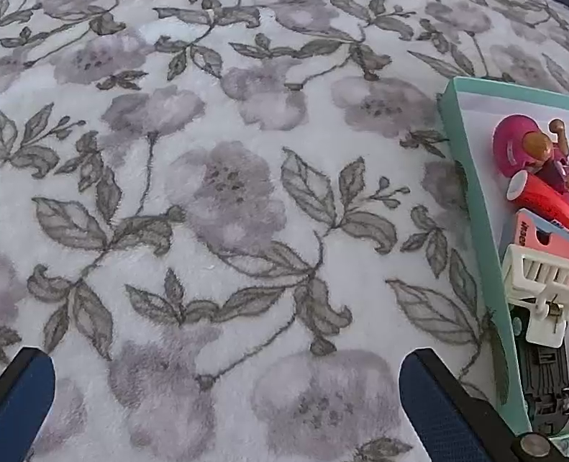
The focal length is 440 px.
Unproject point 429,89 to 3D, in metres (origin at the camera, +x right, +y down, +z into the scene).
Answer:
(0.110, -0.104, 0.307)

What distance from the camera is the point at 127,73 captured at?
0.288m

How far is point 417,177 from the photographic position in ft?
0.888

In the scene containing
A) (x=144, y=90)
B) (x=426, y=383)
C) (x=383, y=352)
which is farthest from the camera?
(x=144, y=90)

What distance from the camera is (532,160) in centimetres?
25.1

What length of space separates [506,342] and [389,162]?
0.429 feet

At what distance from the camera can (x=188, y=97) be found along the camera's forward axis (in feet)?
0.923

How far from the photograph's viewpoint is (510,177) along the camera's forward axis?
10.70 inches

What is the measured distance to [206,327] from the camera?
217 millimetres

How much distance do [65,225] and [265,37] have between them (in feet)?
0.661

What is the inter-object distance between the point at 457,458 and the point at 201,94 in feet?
0.862

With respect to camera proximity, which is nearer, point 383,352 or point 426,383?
point 426,383

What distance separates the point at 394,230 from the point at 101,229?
0.168 metres

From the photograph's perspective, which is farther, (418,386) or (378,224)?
(378,224)

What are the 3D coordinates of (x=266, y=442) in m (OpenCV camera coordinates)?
(-0.006, 0.101, 0.194)

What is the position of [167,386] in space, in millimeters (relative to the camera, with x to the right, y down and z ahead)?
(-56, 76, 201)

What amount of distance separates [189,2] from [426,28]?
204mm

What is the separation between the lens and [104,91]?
0.278m

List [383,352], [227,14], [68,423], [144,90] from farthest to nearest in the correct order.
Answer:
[227,14] → [144,90] → [383,352] → [68,423]

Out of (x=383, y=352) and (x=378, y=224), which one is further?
(x=378, y=224)

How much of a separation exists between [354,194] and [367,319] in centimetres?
7.5

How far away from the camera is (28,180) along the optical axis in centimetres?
24.2

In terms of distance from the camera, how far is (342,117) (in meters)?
0.286
